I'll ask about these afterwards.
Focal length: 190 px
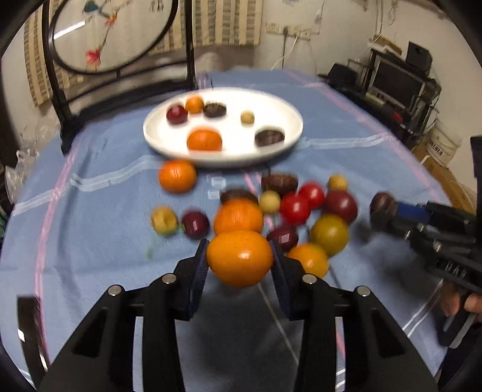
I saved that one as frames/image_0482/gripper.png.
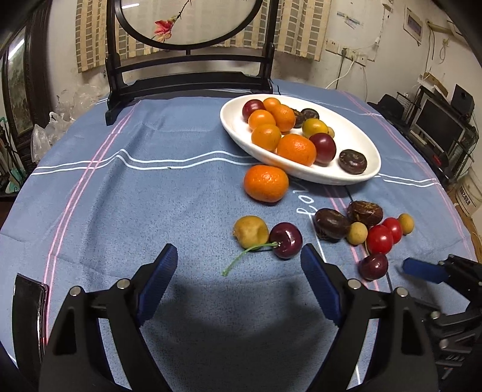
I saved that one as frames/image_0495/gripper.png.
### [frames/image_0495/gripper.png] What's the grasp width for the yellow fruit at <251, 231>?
About 2.7 cm.

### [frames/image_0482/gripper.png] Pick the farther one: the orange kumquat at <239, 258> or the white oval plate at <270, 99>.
The white oval plate.

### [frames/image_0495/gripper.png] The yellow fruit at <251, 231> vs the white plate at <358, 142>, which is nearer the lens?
The yellow fruit.

